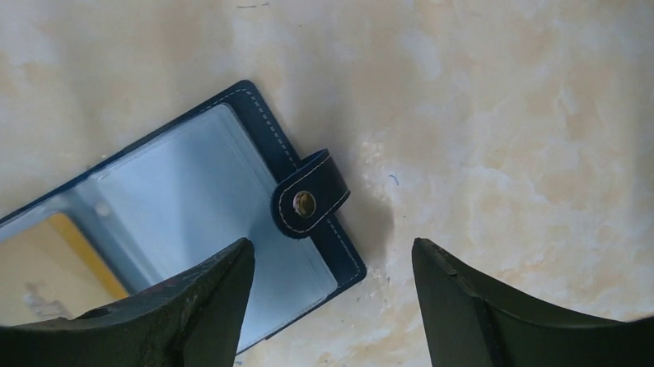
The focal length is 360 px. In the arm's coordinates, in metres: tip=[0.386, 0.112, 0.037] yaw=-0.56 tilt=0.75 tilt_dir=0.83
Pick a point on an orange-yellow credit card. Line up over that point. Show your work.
Orange-yellow credit card: pixel (57, 281)
Spot straight below the gripper: (329, 234)
Offset right in the picture ≈ -0.116 m
Offset up in the picture ≈ -0.017 m
Picture right, in the arm's axes = (cos(yaw), sin(yaw)) = (cos(-0.56), sin(-0.56)) = (0.847, -0.531)
Picture up, in the arm's axes = (-sin(yaw), cos(yaw)) = (0.531, 0.847)
Move = offset right × picture right + offset up × picture up = -0.116 × (0.847, -0.531) + (-0.017) × (0.531, 0.847) = (-0.107, 0.047) m
Goal = tip + move = (0.386, 0.112) + (-0.107, 0.047) = (0.279, 0.159) m
Distance to move = √((-0.107)² + 0.047²) = 0.117 m
Lined up before moving (within 0.02 m)? 0.117 ≥ 0.02, so no
